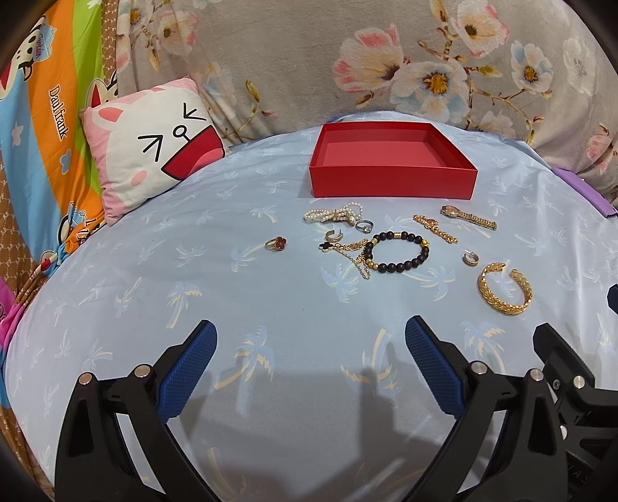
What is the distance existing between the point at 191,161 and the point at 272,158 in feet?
0.659

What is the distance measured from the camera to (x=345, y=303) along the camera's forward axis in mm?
183

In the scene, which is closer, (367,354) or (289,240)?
(367,354)

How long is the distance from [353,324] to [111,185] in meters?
0.548

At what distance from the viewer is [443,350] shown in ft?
0.251

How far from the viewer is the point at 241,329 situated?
173 millimetres

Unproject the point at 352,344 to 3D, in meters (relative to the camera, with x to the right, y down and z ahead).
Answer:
(0.030, 0.065, 0.154)

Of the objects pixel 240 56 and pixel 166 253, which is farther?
pixel 240 56

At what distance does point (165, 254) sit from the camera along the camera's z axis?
0.268 metres

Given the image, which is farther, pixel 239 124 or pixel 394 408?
pixel 239 124

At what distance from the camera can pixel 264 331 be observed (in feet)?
0.559

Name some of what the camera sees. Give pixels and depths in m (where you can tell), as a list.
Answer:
- empty red box (390,164)
- cat-face pillow (151,147): 0.409 m
- pearl bracelet (334,213)
- gold chain (435,229)
- gold watch (467,217): 0.252 m
- gold cuff (504,290): 0.161 m

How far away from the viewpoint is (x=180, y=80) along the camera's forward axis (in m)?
0.498

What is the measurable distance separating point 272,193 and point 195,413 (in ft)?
1.043

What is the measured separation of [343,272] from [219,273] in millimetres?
123

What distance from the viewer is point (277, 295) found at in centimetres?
19.8

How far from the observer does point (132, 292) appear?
21.7 cm

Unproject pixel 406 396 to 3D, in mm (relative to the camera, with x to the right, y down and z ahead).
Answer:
(60, 90, 117)
